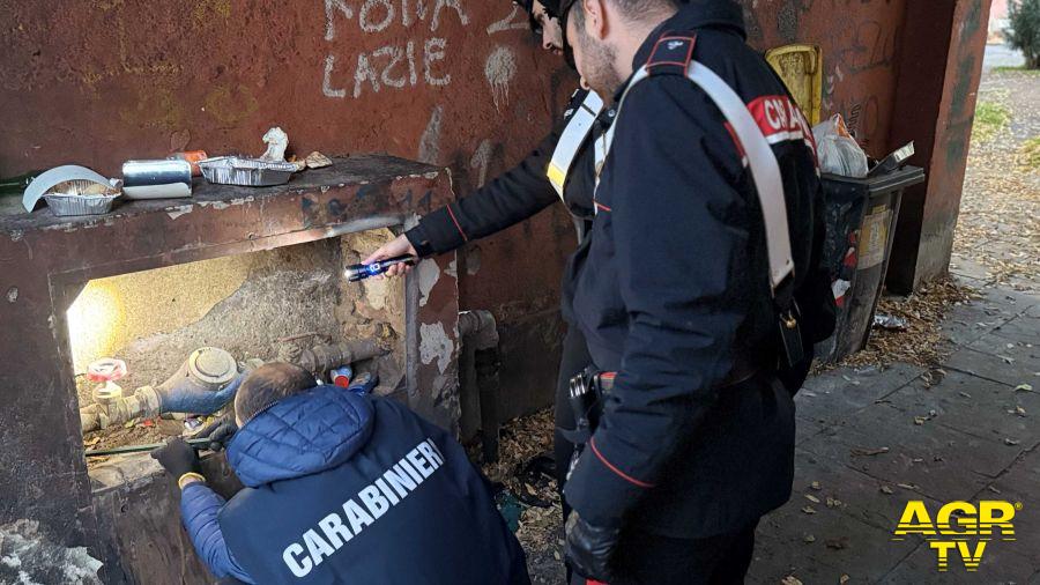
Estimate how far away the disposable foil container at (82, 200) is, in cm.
238.7
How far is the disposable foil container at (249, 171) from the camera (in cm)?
275.6
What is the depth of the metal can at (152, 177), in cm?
257.4
